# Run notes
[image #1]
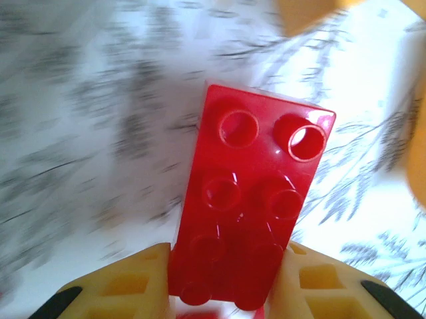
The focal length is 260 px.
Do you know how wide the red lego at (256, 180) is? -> 3 centimeters.
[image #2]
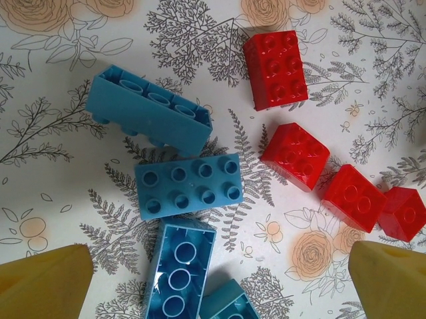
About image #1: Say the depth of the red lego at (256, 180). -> 6 centimeters.
